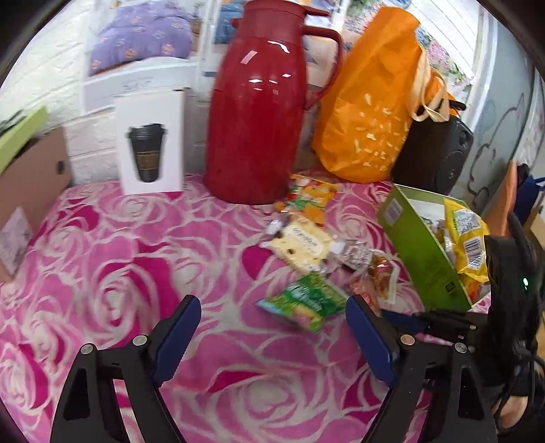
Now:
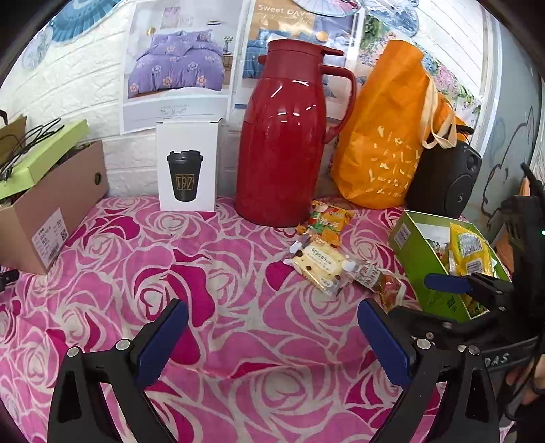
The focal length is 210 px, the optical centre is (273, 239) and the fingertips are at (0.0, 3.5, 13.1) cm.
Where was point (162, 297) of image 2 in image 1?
[125, 297]
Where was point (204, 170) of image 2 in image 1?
[169, 145]
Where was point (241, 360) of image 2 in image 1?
[218, 369]
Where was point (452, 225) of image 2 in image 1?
[446, 201]
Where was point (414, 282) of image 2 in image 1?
[407, 263]
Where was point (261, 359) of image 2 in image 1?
[242, 366]
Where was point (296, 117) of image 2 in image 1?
[273, 84]
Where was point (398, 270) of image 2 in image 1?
[390, 250]
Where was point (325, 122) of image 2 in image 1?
[305, 89]
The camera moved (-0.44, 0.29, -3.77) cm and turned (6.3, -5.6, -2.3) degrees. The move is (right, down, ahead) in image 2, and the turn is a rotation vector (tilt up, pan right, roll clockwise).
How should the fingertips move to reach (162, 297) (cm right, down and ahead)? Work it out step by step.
In image 1: (125, 297)
Lens distortion: too large to triangulate
Estimated depth: about 19.2 cm
Right of the camera: about -11.6 cm
Down from the camera: about 6.1 cm
From the fingertips = (right, down, depth) - fingertips = (-11.6, 6.1, 19.2) - (0.0, 3.5, 13.1) = (-11.6, 2.6, 6.1) cm
If I closed now, would that point be between the fingertips? no
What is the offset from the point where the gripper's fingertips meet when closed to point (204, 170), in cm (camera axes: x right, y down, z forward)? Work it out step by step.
In image 1: (169, 145)
Lens distortion: too large to triangulate
Estimated depth: about 28.9 cm
Right of the camera: about -10.3 cm
Down from the camera: about -10.2 cm
From the fingertips = (right, down, depth) - fingertips = (-10.3, -10.2, 28.9) - (0.0, 3.5, 13.1) = (-10.3, -13.7, 15.8) cm
If I closed now, would that point be between the fingertips? no
